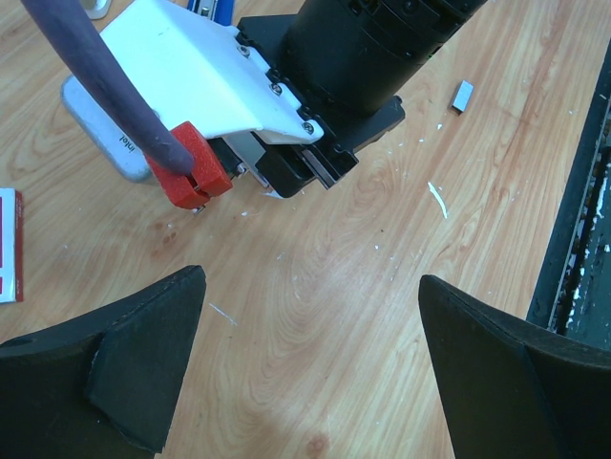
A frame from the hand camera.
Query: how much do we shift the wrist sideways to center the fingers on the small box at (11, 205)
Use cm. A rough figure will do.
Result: left by 18 cm
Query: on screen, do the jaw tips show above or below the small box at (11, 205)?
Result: below
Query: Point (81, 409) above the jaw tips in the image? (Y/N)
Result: N
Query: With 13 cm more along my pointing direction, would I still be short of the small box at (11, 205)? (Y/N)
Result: N
